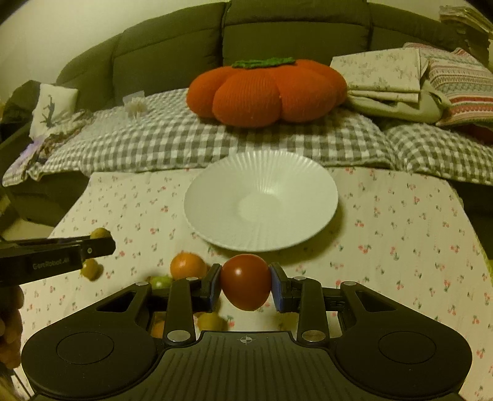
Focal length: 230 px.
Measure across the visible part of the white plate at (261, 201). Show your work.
Physical size ≈ 20.6 cm
Edge pixels: (184, 208), (337, 194)
Apparent size = √((337 - 184)² + (208 - 194)²) = 154 px
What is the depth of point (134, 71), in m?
0.825
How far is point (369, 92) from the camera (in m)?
0.454
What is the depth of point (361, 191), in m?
0.340
